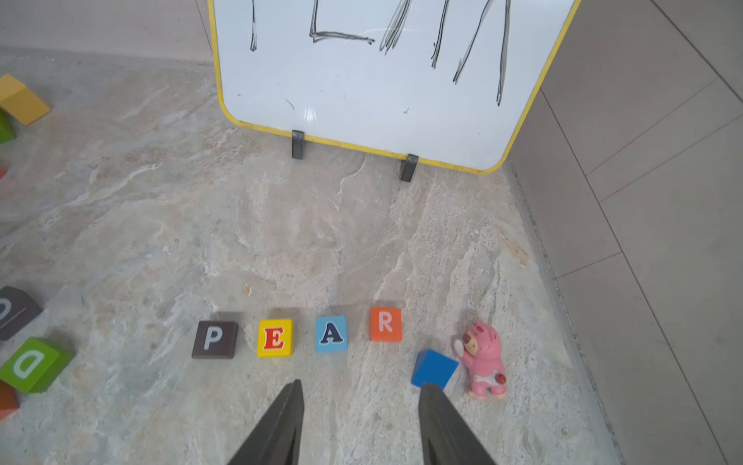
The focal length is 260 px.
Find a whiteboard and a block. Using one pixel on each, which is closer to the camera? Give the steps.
Whiteboard: at (341, 91), depth ≈ 29.4 cm
Block: at (215, 341), depth ≈ 23.1 cm
Compare the depths: 23.1 < 29.4
Answer: block
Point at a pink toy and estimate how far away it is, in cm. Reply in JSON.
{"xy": [478, 352], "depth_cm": 24.7}
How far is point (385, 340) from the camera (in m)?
0.257
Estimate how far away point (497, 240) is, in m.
0.334
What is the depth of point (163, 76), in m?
0.360
